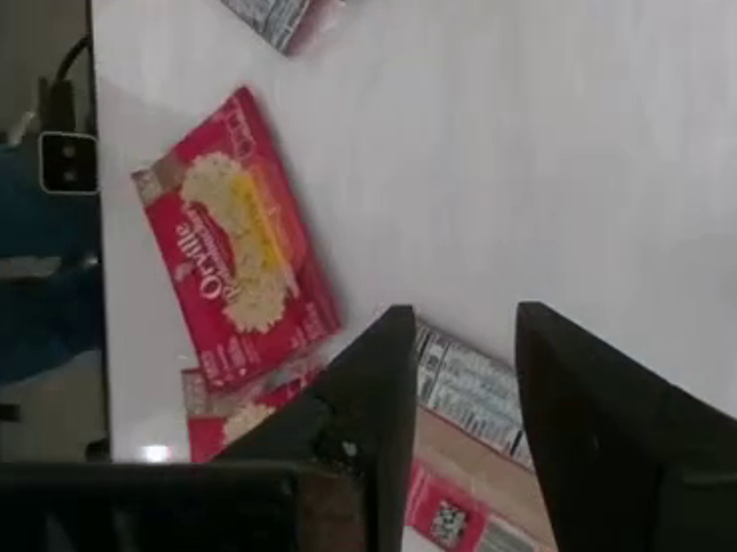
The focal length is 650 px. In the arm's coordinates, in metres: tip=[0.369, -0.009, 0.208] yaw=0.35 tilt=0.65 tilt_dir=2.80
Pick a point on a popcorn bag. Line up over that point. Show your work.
Popcorn bag: at (251, 287)
Where the gripper would land: (656, 275)
Gap right in the image: about -0.221 m
Gap up in the image: about -0.012 m
Image right, in the arm's axes = (cos(yaw), sin(yaw)) = (cos(0.35), sin(0.35)) = (0.939, 0.343)
Image up, in the arm's axes = (-sin(yaw), cos(yaw)) = (-0.343, 0.939)
Move = gap right * image right + gap up * image up = -0.221 * (0.939, 0.343) + (-0.012) * (-0.343, 0.939) = (-0.203, -0.087) m
Target = tip + move = (0.369, -0.009) + (-0.203, -0.087) = (0.166, -0.096) m
Distance to move = sqrt((-0.203)^2 + (-0.087)^2) = 0.221 m
Lined up before the move (within 0.02 m)? 0.221 >= 0.02, so no
